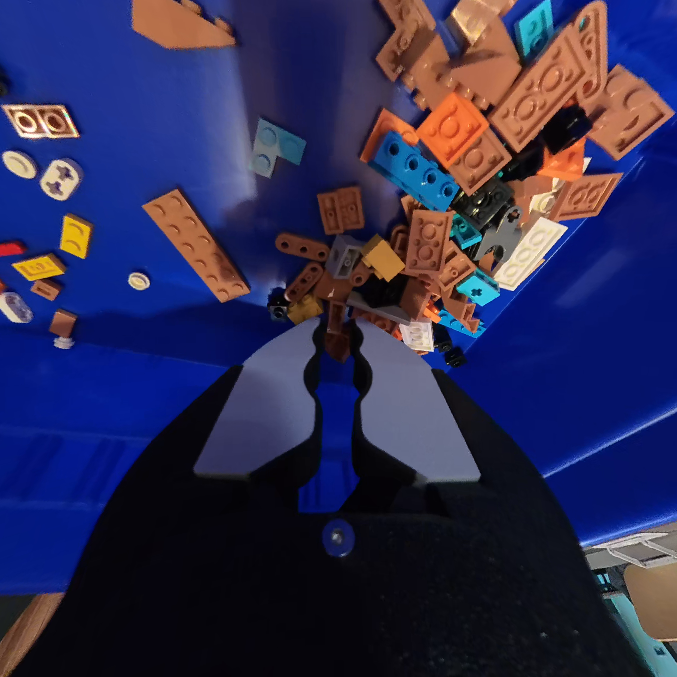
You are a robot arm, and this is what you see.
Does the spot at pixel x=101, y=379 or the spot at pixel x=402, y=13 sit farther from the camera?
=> the spot at pixel x=101, y=379
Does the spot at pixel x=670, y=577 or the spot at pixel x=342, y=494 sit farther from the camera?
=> the spot at pixel x=670, y=577
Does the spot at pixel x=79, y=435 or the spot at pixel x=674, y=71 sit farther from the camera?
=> the spot at pixel x=79, y=435
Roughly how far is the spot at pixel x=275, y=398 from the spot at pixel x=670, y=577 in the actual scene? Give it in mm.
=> 1849 millimeters
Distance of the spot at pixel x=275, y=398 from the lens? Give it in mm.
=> 83 millimeters
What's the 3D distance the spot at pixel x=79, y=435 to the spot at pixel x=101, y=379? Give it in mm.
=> 29 millimeters
